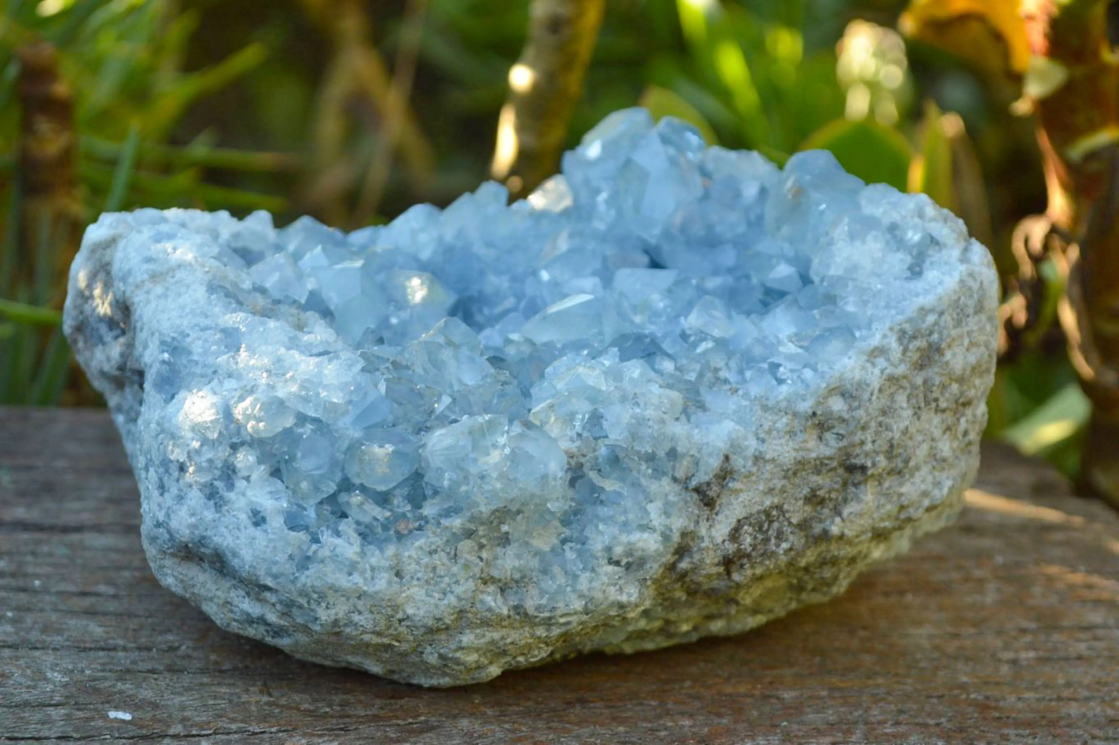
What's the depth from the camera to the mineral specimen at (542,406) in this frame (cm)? Roughly 31.8 centimetres
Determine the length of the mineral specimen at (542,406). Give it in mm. Roughly 165 millimetres
